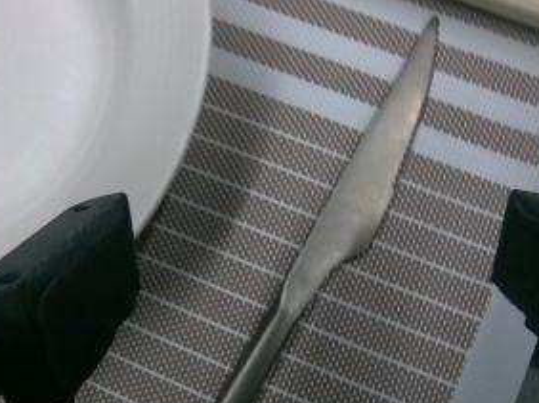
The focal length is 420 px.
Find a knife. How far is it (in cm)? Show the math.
Location: (346, 224)
Opposite edges: (310, 234), (351, 257)
Apparent size = √((351 - 310)² + (257 - 234)²) = 47 px
Actual size ≈ 1.8 cm
Depth = focal length × actual size / apparent size = 420 × 1.8 / 47 = 16.1 cm
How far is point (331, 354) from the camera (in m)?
0.155
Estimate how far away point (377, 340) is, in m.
0.155
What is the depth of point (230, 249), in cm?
16.0
